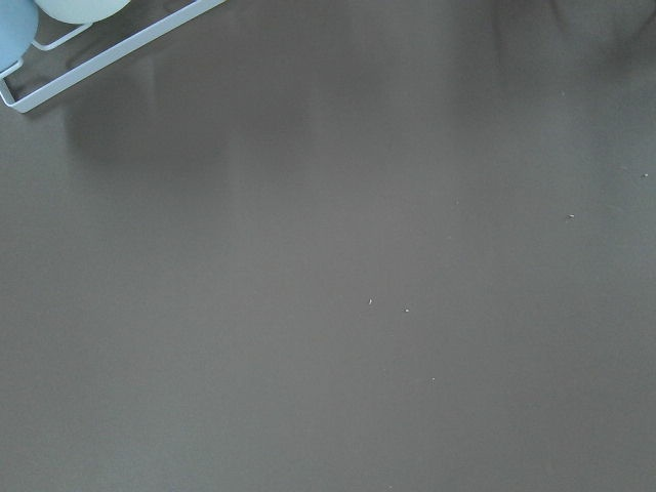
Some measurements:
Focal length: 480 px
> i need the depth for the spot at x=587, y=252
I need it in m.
approx. 0.343 m
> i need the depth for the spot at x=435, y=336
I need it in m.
approx. 0.342 m
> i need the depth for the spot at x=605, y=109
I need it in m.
approx. 0.348 m
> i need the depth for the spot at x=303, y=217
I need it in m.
approx. 0.348 m
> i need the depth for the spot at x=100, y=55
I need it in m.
approx. 0.346 m
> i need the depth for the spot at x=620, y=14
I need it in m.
approx. 0.352 m
